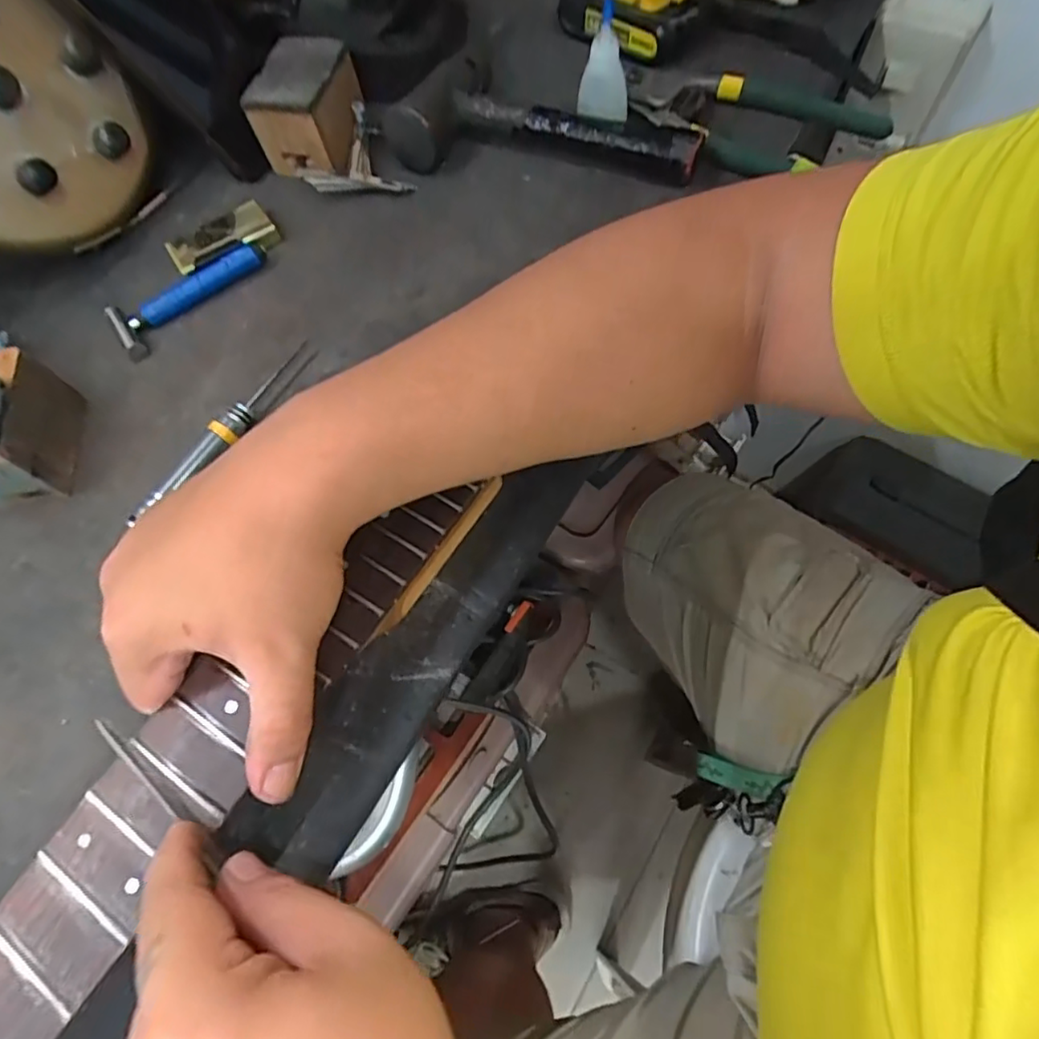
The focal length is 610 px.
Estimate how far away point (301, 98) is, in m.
0.400
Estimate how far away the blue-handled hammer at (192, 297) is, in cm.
39.7
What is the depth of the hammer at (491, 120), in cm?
43.2
